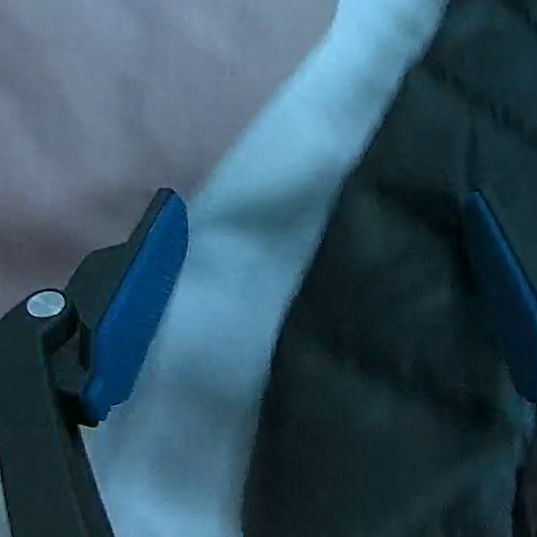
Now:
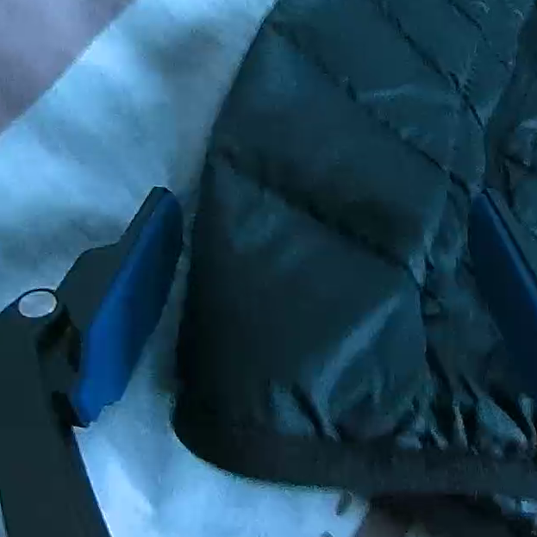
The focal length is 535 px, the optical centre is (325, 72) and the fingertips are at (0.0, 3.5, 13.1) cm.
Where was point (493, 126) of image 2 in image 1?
out of view
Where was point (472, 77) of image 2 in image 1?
out of view
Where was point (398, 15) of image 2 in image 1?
[519, 115]
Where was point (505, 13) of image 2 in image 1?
out of view
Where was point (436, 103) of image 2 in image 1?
out of view
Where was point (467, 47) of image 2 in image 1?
out of view
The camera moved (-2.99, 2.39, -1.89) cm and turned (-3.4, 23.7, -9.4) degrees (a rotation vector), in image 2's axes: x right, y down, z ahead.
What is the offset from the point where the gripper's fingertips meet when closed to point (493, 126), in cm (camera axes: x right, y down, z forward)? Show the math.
Same point in image 1: out of view, so can't triangulate
Depth by eye ≈ 19.5 cm
Right of the camera ≈ 6.4 cm
Down from the camera ≈ 2.0 cm
From the fingertips = (right, down, depth) - fingertips = (6.4, 2.0, 19.5) - (0.0, 3.5, 13.1) = (6.4, -1.5, 6.4) cm
If I closed now, would that point be between the fingertips? no
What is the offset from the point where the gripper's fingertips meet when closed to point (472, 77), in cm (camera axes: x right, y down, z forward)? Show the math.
Same point in image 1: out of view, so can't triangulate
Depth by eye ≈ 18.8 cm
Right of the camera = (x - centre x) * depth / focal length = (472 - 325) * 18.8 / 535 = 5.2 cm
Down from the camera = (y - centre y) * depth / focal length = (77 - 72) * 18.8 / 535 = 0.2 cm
From the fingertips = (right, down, depth) - fingertips = (5.2, 0.2, 18.8) - (0.0, 3.5, 13.1) = (5.2, -3.3, 5.7) cm
If I closed now, would that point be between the fingertips? no
